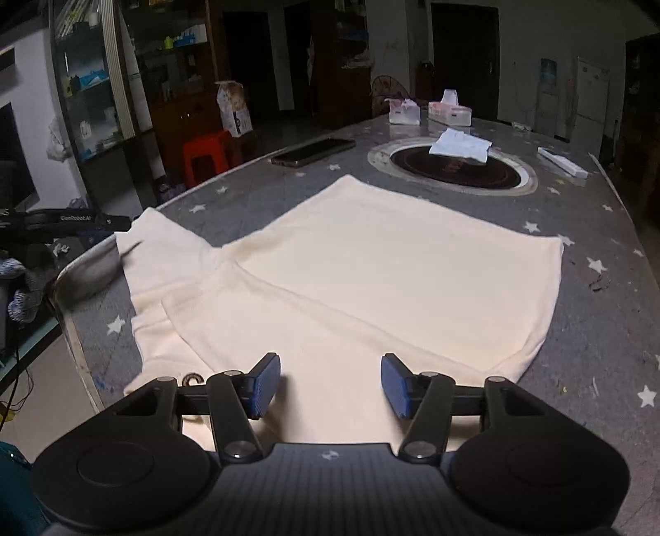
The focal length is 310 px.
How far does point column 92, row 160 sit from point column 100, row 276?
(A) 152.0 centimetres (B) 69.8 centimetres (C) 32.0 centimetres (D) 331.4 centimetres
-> (A) 152.0 centimetres
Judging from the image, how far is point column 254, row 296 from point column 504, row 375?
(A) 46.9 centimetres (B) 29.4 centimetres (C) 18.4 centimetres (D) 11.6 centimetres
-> (C) 18.4 centimetres
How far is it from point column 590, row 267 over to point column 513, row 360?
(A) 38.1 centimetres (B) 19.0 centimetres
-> (B) 19.0 centimetres
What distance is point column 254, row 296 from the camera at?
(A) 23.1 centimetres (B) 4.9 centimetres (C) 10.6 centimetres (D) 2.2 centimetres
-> (A) 23.1 centimetres
